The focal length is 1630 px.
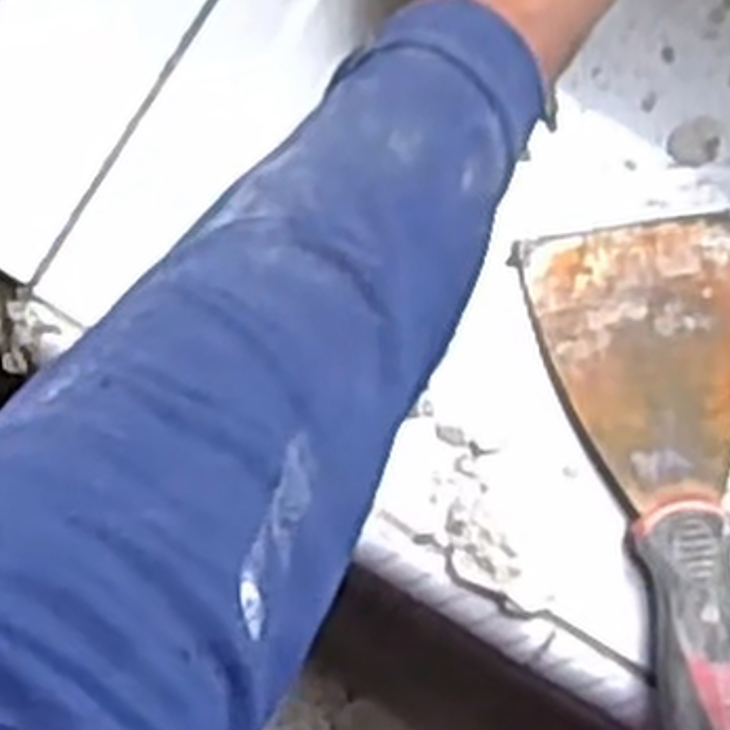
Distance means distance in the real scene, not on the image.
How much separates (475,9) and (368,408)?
11.0 centimetres

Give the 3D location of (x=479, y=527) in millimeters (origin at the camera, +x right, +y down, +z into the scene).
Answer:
(36, 52, 520)

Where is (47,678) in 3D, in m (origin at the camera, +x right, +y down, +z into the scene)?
(-0.063, 0.062, 0.317)

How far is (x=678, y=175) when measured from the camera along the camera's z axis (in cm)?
54.8

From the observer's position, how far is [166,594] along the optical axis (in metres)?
0.339

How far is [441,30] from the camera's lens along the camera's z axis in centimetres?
42.2

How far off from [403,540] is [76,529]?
0.207 metres

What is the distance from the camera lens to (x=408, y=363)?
40.4cm

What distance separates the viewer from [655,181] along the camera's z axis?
549mm

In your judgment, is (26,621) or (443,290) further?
(443,290)

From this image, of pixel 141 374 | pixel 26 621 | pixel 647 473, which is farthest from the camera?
pixel 647 473

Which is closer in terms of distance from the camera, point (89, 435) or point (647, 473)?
point (89, 435)

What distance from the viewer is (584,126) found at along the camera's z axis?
21.51 inches

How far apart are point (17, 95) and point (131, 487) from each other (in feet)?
0.746

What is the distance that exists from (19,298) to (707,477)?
227 millimetres

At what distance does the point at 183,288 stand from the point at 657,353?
8.17 inches

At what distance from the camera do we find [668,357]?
1.748 ft

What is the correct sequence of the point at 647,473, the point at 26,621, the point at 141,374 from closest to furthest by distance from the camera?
the point at 26,621 < the point at 141,374 < the point at 647,473

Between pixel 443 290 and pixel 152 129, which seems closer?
pixel 443 290

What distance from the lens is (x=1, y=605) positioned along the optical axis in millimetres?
320

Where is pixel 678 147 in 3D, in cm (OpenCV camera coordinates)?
(10.2, -7.1, 54.9)

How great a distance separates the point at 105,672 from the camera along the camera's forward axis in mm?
326

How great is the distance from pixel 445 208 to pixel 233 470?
98mm
